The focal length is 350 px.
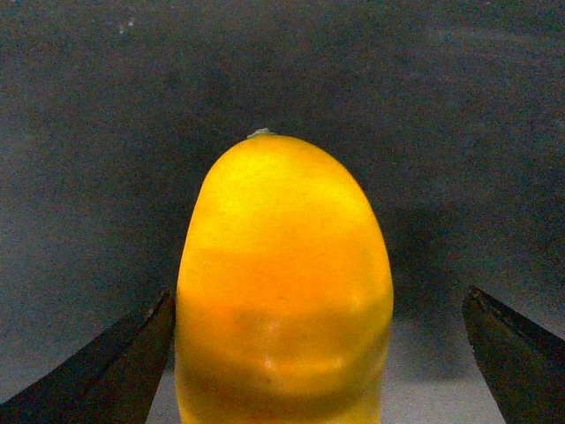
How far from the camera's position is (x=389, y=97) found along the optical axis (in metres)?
0.14

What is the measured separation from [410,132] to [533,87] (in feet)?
0.18

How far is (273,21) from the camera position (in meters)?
0.15

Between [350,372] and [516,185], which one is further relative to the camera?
[516,185]

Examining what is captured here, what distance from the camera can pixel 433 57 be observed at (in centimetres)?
14.4

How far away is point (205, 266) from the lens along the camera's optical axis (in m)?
0.09

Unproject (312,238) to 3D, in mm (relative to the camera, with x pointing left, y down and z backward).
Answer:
(-7, 5, -83)

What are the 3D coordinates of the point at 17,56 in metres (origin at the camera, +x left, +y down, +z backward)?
(0.112, -0.067, -0.147)

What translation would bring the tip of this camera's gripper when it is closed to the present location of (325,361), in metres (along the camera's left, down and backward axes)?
(-0.002, 0.010, 0.022)

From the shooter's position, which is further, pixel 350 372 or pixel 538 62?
pixel 538 62

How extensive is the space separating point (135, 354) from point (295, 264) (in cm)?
4.1

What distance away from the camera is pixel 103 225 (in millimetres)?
133

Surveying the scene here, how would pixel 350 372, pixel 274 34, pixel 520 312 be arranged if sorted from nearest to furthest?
1. pixel 350 372
2. pixel 520 312
3. pixel 274 34

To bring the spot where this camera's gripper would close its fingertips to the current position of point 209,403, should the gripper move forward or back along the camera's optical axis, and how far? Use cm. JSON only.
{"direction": "back", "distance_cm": 1.8}

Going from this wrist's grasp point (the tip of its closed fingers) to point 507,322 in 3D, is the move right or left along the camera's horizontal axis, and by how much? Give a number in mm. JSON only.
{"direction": "right", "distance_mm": 45}

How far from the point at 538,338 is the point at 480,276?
0.06 metres

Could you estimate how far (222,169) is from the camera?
0.328 feet

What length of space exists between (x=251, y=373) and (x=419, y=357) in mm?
71

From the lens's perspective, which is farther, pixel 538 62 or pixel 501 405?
pixel 538 62

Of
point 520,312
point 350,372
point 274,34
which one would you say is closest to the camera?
point 350,372

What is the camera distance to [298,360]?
0.08m

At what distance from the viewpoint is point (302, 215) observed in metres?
0.08

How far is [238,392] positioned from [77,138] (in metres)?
0.12

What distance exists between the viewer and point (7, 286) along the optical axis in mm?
129

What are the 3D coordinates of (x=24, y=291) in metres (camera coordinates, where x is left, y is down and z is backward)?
(0.095, 0.028, -0.128)

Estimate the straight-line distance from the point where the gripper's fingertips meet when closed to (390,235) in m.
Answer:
0.05

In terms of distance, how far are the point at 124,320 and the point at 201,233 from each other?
0.03 metres
